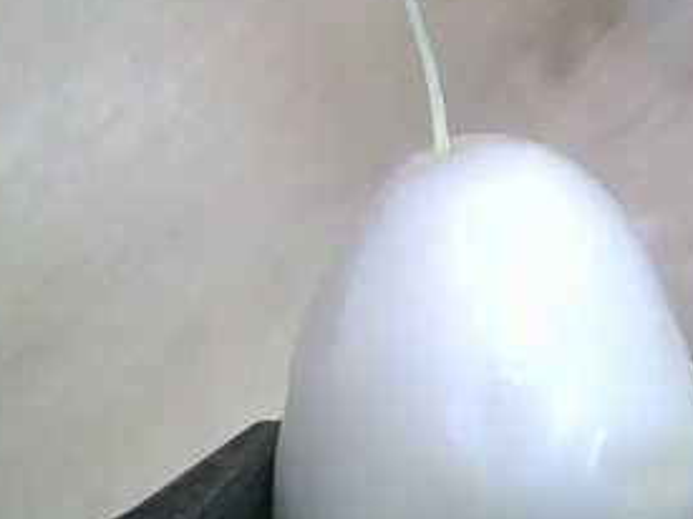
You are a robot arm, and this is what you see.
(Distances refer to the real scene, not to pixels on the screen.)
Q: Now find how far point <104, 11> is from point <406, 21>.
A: Close to 82 mm.
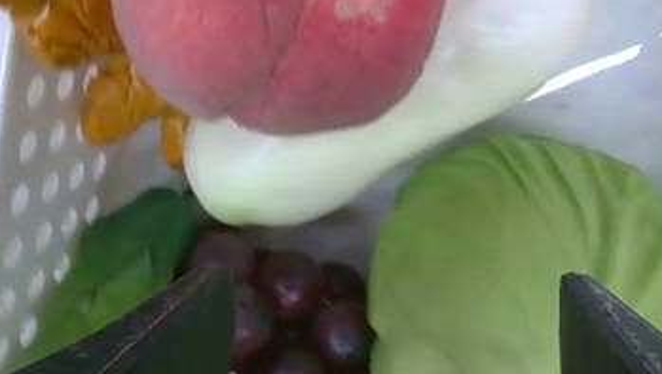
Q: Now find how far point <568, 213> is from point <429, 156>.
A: Close to 61 mm.
